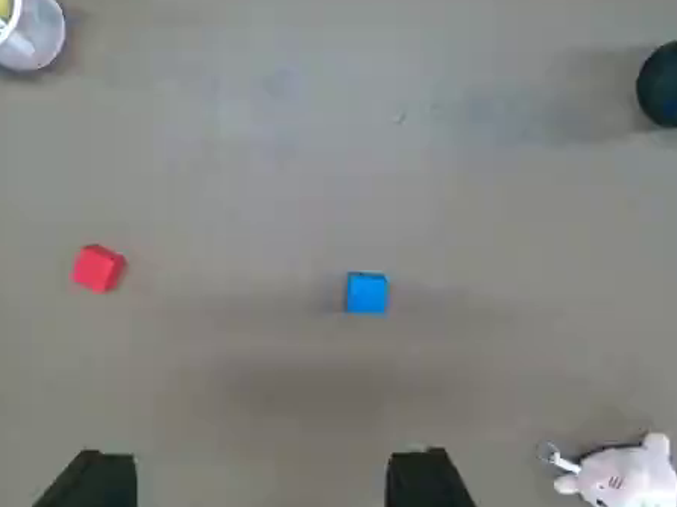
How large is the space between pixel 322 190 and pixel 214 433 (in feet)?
0.917

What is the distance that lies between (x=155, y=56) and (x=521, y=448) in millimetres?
547

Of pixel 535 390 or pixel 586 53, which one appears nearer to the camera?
pixel 586 53

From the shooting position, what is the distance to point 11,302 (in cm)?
58.2

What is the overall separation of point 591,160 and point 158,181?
1.401 feet

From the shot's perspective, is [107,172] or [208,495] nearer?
[107,172]

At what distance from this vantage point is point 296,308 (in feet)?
1.966

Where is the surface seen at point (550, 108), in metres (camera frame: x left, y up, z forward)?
(-0.204, 0.140, 0.586)

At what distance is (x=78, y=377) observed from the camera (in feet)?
1.954

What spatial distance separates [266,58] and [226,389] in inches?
13.19

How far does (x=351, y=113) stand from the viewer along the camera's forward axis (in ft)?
1.894

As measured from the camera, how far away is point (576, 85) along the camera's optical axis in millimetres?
584

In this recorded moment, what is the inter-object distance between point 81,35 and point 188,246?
0.226 meters

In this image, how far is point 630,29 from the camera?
22.82 inches

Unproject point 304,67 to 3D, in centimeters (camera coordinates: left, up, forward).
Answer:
(3.4, 17.8, 57.0)

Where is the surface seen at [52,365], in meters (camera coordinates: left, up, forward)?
(0.300, -0.117, 0.592)

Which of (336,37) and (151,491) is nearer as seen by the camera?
(336,37)

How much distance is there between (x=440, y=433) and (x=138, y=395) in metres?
0.322

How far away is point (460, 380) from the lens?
2.022 ft

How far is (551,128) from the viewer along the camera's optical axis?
1.931 feet

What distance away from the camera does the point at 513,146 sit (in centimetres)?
58.9
